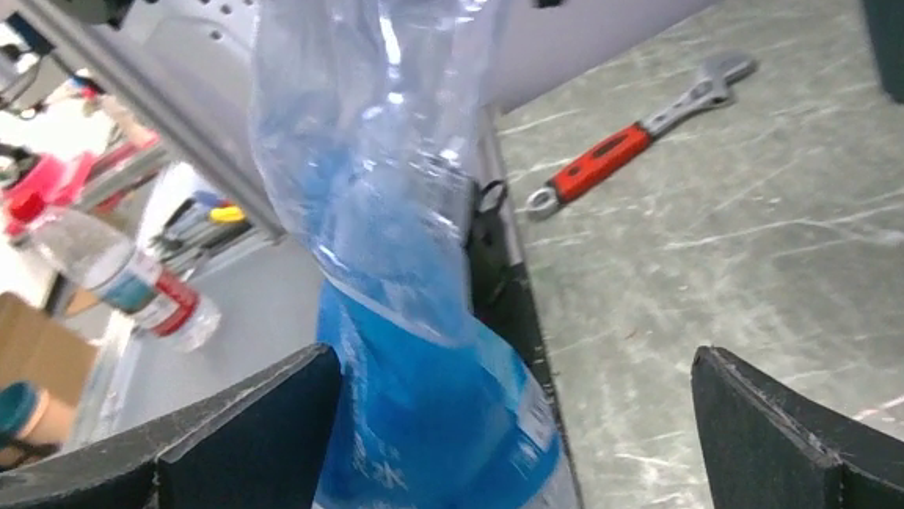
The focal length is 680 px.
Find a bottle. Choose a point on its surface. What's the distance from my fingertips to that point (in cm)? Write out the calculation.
Where the fingertips would meet: pixel (516, 362), depth ≈ 14.9 cm
Bottle: pixel (93, 255), depth ≈ 68.0 cm
Forward = object depth - fingertip depth = 68.0 - 14.9 = 53.1 cm
Right of the fingertips ≈ -44.7 cm
Down from the fingertips ≈ -4.0 cm
Total distance = √(forward² + right² + down²) = √(53.1² + (-44.7)² + (-4.0)²) = 69.5 cm
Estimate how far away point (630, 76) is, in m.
0.732
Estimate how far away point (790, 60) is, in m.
0.631
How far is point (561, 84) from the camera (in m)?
0.805
